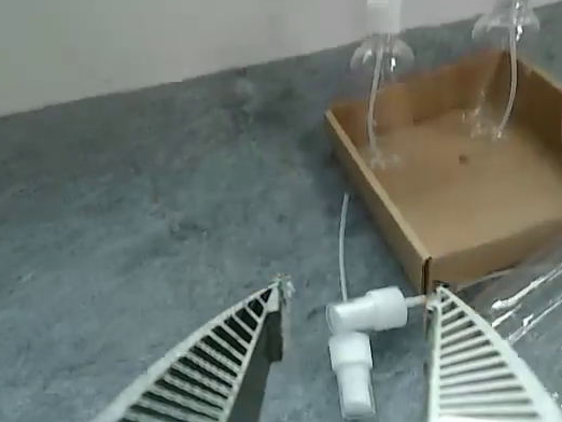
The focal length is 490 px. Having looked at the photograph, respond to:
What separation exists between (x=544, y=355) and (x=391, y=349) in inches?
3.11

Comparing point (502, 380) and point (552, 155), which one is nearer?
point (502, 380)

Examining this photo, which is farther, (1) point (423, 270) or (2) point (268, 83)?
(2) point (268, 83)

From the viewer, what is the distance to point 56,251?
373mm

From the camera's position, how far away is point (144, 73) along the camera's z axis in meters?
0.480

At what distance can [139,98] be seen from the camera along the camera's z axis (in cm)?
47.9

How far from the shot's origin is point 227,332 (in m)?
0.111

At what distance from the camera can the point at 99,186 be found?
41.0 cm

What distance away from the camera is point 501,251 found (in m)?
0.263

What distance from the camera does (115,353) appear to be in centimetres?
30.6

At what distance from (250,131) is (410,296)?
203 millimetres

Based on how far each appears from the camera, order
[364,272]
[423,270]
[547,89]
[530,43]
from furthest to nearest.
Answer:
[530,43]
[547,89]
[364,272]
[423,270]

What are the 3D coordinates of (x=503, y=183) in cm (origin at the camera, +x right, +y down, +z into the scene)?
(15.1, -1.9, 32.6)

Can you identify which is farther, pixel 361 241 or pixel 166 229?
pixel 166 229

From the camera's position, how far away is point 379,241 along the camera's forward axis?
31.8 cm

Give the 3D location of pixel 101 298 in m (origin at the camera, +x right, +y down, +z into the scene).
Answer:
(-0.122, 0.060, 0.336)

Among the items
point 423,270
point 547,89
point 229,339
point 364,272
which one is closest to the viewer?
point 229,339

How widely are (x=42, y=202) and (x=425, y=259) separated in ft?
1.033

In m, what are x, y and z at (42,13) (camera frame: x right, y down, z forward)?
(-0.203, -0.169, 0.429)

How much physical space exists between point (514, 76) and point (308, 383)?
0.263 meters

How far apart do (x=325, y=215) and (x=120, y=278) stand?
150 millimetres

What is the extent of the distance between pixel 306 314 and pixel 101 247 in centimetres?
16.8

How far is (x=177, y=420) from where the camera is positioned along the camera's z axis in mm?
87
